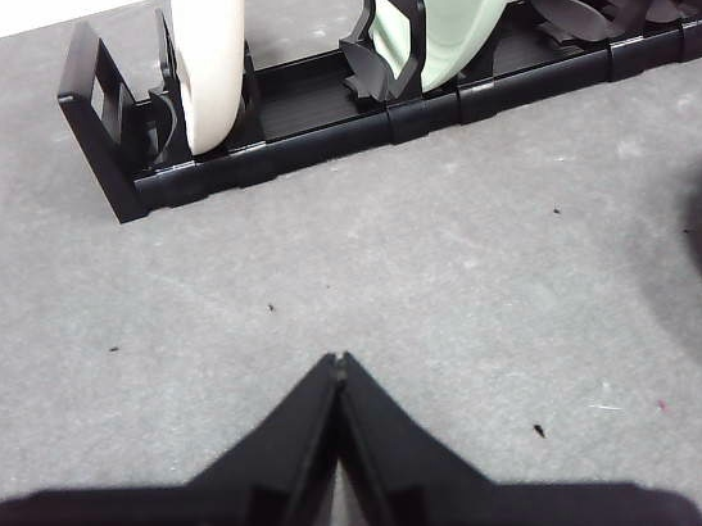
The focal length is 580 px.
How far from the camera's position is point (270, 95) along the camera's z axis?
422 mm

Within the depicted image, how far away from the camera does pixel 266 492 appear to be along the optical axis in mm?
64

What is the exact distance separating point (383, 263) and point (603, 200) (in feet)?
0.373

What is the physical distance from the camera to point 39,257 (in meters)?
0.322

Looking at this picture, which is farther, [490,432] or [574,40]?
[574,40]

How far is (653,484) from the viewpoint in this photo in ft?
0.618

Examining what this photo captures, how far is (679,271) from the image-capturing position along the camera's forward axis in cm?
25.1

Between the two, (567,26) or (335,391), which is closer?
(335,391)

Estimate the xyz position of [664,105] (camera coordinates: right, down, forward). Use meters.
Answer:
(0.182, -0.092, 0.344)

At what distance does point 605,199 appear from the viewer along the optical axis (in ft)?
0.954

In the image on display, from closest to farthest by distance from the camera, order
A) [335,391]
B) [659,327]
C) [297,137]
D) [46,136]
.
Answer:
[335,391] → [659,327] → [297,137] → [46,136]

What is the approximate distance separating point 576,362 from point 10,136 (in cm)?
43.0

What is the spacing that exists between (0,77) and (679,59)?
1.853 feet

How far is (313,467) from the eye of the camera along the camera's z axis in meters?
0.091

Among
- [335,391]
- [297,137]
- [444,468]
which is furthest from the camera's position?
[297,137]

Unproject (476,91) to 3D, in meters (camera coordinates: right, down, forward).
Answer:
(0.076, -0.103, 0.352)

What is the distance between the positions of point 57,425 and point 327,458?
178 millimetres

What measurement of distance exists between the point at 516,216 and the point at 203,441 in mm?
180

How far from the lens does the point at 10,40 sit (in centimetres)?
62.0

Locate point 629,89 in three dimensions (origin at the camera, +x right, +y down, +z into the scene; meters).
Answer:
(0.171, -0.107, 0.363)

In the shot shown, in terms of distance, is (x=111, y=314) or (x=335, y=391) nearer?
(x=335, y=391)

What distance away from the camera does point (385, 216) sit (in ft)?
1.007

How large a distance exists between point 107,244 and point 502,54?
29.6cm
